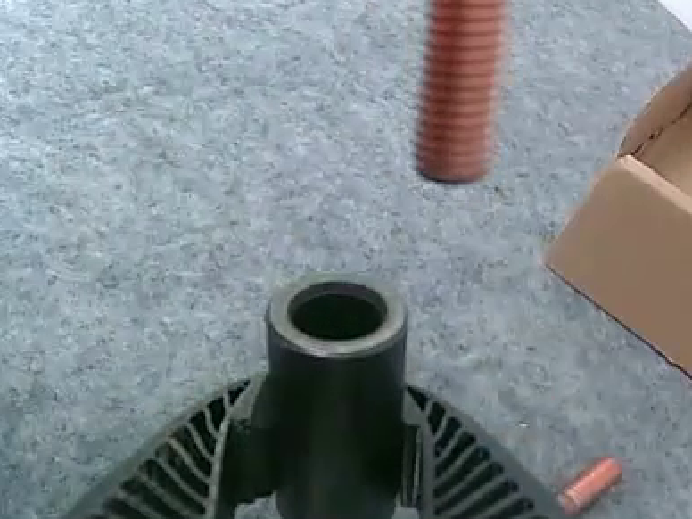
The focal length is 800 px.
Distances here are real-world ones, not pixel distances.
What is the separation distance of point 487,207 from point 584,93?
0.12 metres

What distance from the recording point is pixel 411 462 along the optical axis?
0.12 m

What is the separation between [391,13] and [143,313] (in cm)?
22.8

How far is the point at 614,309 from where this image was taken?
335 millimetres

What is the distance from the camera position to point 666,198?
29.0 cm

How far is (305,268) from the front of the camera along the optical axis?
1.037 ft

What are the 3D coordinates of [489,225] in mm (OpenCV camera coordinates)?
(64, -15, 356)

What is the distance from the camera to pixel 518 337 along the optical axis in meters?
0.32

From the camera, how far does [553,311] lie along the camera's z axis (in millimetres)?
335

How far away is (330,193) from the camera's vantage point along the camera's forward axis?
1.124 ft

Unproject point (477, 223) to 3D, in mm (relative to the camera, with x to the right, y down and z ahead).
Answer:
(58, -16, 354)

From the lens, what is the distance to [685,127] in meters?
0.43

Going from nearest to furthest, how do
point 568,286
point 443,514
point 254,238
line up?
point 443,514 < point 254,238 < point 568,286

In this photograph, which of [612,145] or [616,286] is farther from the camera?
[612,145]

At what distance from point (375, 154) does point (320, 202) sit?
0.141ft

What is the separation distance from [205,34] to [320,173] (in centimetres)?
9.5

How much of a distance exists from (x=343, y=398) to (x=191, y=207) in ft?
0.73

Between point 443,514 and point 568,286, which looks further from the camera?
point 568,286

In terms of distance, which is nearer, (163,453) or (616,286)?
(163,453)

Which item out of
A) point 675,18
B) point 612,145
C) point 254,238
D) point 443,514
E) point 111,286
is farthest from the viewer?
point 675,18

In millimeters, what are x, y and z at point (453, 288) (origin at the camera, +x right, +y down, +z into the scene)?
(44, 12, 329)

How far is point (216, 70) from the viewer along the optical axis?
370 mm
